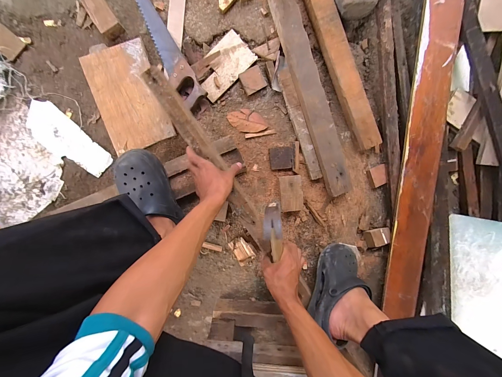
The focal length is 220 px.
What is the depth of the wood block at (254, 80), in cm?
60.9
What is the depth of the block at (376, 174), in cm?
63.6
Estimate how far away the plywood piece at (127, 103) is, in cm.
59.1
